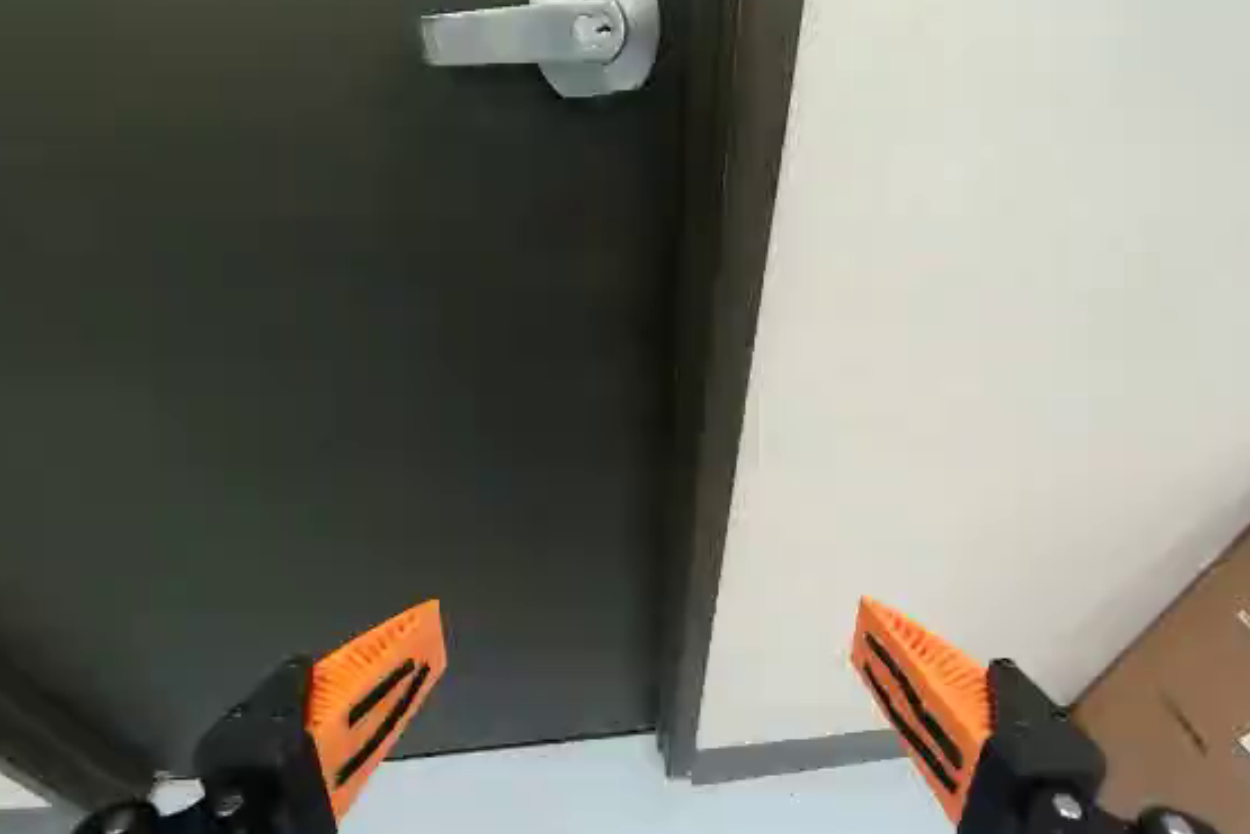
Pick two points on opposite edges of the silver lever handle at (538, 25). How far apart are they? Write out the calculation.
Actual size ≈ 14.8 cm
Opposite edges: (423, 42), (659, 8)
Size in pixels = √((659 - 423)² + (42 - 8)²) = 238 px
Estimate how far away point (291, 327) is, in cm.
46.5
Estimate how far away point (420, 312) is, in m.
0.463
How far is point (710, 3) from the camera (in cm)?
31.7
